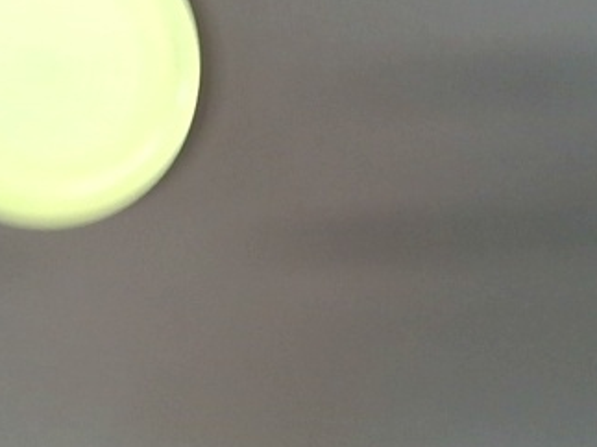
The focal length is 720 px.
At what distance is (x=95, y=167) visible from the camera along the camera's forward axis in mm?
427

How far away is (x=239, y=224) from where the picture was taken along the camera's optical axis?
458 mm

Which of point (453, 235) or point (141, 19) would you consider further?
point (453, 235)

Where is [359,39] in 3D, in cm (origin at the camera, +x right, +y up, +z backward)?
(3.4, 10.7, -42.5)

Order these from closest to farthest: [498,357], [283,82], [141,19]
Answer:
[141,19], [283,82], [498,357]

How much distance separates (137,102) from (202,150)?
4.9 cm

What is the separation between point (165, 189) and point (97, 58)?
90 mm

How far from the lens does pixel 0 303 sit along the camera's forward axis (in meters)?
0.456

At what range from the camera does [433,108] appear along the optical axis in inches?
17.61

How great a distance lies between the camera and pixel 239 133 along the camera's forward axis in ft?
1.431

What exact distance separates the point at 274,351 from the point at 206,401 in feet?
0.207

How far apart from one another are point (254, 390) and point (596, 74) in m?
0.300

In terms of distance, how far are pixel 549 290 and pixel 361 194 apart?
152 mm

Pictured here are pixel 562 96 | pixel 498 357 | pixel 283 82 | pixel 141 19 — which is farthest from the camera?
pixel 498 357

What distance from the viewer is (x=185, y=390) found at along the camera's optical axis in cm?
50.0

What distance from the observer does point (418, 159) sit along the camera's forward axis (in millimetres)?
459

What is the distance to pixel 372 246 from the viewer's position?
0.477m

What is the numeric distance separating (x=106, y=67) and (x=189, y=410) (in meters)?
0.250

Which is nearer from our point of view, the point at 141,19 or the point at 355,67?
the point at 141,19

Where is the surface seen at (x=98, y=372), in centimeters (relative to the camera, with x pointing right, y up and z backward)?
(-14.0, -10.4, -48.6)

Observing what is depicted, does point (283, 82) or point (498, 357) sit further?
point (498, 357)

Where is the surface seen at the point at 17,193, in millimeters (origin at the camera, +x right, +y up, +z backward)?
(-173, 19, -424)

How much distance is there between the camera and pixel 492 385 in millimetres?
531
